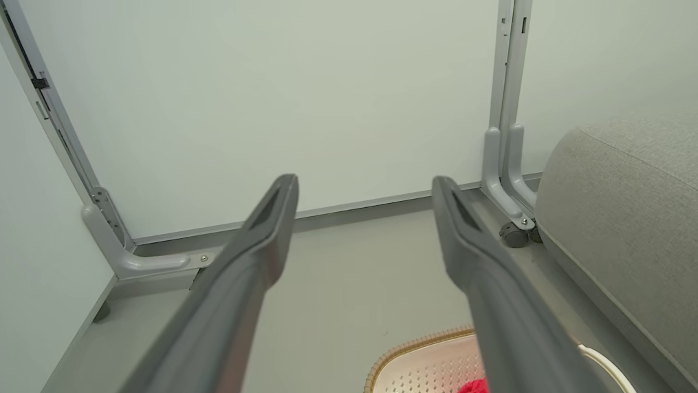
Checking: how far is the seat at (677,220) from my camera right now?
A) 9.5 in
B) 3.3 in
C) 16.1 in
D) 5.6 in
C)
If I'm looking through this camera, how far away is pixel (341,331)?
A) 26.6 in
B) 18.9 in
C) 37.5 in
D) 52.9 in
A)
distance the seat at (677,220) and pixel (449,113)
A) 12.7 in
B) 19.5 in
B)
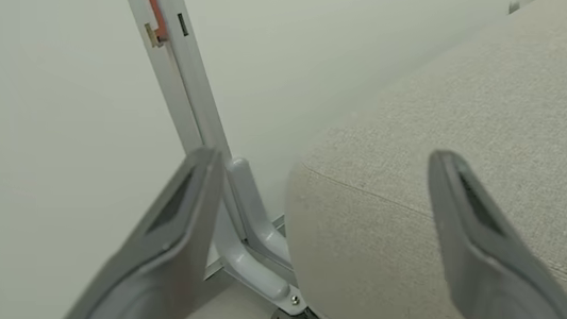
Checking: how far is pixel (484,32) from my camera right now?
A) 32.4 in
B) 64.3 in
A)
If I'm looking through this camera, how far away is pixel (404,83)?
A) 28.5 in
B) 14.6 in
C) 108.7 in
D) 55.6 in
A)
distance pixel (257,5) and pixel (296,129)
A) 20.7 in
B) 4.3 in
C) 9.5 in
C)
